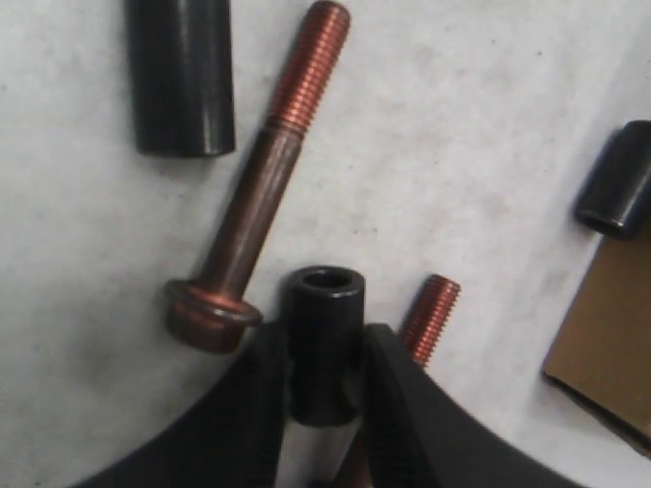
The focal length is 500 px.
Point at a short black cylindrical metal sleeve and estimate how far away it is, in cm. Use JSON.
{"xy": [323, 299], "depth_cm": 10.6}
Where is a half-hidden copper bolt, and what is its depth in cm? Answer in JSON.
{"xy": [429, 316], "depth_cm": 13.0}
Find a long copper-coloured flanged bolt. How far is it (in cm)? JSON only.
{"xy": [255, 203], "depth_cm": 10.0}
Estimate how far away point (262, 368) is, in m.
0.093
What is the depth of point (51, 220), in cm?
9.3
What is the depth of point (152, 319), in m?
0.105
